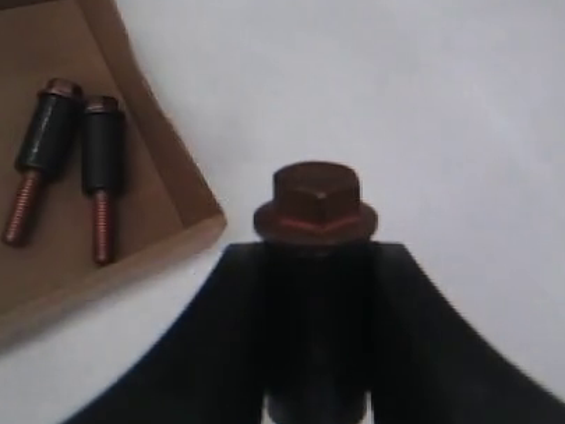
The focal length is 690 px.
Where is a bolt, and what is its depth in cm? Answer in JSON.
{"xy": [48, 140], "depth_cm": 28.8}
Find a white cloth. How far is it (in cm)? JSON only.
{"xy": [484, 7], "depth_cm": 44.0}
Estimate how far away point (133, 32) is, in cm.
34.9
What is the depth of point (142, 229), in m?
0.306
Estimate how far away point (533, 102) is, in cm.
42.1
